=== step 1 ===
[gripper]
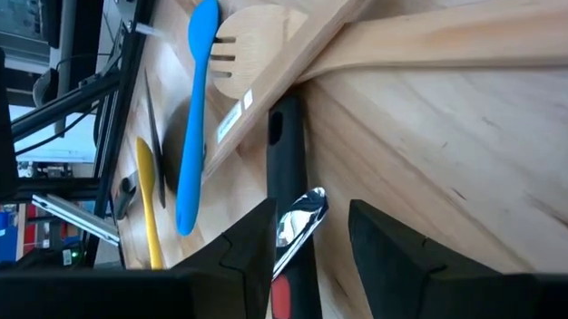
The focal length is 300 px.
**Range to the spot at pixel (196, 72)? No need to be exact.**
23 centimetres.

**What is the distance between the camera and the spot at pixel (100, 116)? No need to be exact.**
57 centimetres.

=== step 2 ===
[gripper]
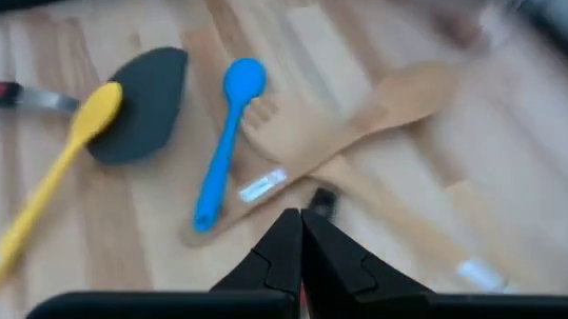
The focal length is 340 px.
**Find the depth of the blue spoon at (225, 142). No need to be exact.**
31 centimetres.

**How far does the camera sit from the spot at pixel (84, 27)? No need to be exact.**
38 centimetres.

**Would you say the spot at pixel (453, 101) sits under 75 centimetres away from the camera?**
Yes.

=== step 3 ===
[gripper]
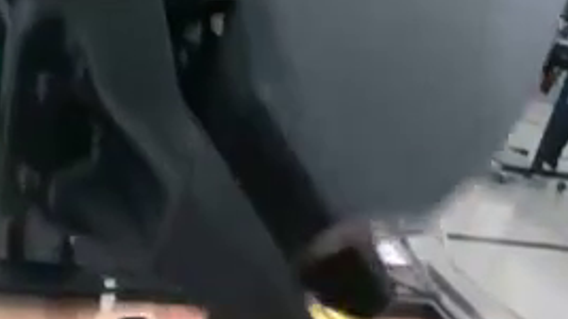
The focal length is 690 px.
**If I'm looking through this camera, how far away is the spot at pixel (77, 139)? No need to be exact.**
14 centimetres.

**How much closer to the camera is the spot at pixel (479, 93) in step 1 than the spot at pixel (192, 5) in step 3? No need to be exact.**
8 centimetres.

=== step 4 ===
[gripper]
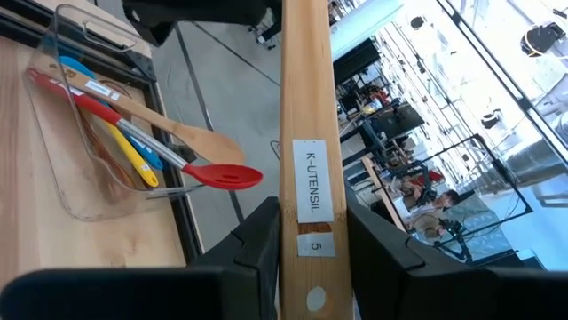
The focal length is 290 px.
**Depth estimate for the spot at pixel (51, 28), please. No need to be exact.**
34 centimetres.

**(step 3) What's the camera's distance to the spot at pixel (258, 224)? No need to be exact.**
13 centimetres.

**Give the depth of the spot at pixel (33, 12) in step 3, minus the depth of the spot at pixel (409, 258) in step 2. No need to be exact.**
-16 centimetres.

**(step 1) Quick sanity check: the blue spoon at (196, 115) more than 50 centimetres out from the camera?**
No.

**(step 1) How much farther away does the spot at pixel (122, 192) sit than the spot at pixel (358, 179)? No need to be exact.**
23 centimetres.

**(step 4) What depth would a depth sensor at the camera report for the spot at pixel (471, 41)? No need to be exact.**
387 centimetres.

